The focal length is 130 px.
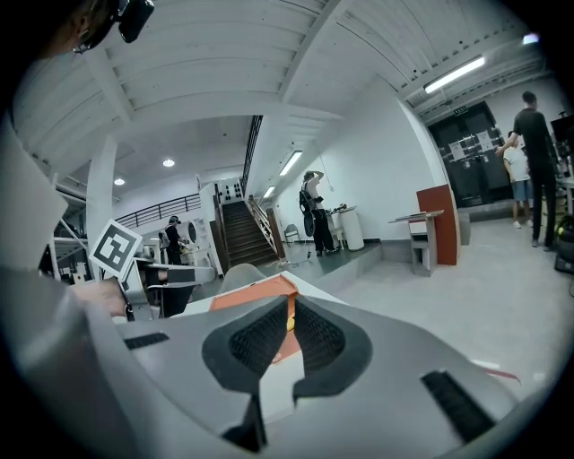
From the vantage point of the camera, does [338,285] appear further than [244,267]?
Yes

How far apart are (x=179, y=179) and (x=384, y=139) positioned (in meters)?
8.860

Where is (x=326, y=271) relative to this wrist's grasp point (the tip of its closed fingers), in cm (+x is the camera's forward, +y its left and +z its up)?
(172.9, -53.7, -54.7)

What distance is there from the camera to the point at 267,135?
2.295 meters

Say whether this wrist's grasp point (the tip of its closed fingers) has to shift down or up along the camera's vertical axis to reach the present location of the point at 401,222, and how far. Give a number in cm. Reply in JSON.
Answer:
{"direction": "up", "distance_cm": 15.1}

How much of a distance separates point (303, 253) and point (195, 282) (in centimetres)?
327.4

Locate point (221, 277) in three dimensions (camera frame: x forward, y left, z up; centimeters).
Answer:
(292.7, 160.9, -115.8)

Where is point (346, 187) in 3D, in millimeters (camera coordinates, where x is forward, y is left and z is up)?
(2636, -1191, 860)

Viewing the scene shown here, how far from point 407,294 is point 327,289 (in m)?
0.979

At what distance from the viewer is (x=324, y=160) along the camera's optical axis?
9.797ft

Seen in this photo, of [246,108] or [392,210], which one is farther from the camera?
[392,210]

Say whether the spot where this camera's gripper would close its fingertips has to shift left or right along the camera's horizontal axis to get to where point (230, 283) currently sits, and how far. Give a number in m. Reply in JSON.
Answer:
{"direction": "left", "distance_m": 0.507}

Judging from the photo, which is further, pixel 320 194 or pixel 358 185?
pixel 320 194

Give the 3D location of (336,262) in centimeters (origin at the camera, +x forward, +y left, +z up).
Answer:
(205.4, -75.1, -53.0)

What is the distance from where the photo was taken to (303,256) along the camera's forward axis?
3.001 m

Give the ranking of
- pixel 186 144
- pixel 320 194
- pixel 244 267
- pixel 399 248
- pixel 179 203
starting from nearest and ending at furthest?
1. pixel 244 267
2. pixel 399 248
3. pixel 320 194
4. pixel 186 144
5. pixel 179 203

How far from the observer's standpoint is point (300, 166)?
3.958 metres

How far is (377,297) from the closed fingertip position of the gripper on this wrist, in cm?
175.6

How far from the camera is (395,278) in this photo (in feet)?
4.936

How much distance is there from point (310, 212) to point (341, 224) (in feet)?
2.719

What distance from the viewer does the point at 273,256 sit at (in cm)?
351.4

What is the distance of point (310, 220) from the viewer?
256.2cm

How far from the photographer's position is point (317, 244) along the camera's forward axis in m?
2.710

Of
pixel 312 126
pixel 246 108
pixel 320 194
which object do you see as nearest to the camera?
pixel 246 108

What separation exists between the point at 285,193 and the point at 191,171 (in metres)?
5.943

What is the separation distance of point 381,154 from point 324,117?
1462 millimetres

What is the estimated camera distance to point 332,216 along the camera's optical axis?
119.47 inches
